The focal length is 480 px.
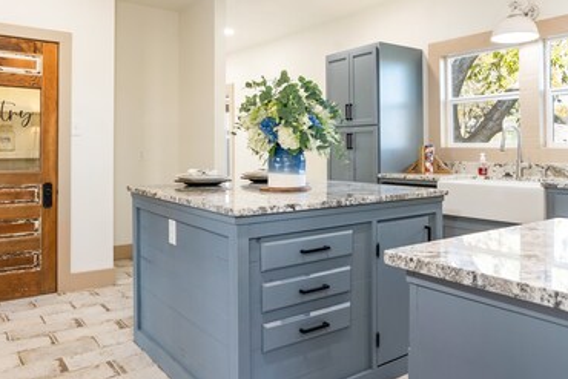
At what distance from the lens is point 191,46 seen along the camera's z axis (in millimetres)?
5471

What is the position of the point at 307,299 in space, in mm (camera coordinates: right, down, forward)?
(111, 481, 2164)

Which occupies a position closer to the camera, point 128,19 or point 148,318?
point 148,318

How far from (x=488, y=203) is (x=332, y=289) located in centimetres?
197

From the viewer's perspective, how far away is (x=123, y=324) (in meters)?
3.45

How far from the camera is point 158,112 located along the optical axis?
5689 millimetres

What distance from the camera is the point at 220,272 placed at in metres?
2.10

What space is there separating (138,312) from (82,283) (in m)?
1.54

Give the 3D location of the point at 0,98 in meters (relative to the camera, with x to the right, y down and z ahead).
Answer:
(-2.29, -0.75, 3.95)

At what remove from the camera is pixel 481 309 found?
3.19 ft

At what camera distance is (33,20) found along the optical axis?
13.1 feet

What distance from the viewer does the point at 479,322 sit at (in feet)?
3.21

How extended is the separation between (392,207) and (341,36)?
4002mm

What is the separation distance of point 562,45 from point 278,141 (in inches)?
114

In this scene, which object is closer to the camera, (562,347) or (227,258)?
(562,347)

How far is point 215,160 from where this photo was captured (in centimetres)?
508

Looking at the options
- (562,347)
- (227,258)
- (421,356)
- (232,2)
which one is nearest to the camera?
(562,347)

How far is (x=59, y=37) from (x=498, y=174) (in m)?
4.01

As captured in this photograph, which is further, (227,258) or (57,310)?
(57,310)

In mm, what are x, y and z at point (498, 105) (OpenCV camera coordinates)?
(2029, -800, 4355)

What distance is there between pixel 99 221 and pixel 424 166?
3074mm

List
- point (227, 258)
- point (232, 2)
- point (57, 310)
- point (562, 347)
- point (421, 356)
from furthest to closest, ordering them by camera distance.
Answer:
point (232, 2) → point (57, 310) → point (227, 258) → point (421, 356) → point (562, 347)

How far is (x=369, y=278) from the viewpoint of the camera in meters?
2.36
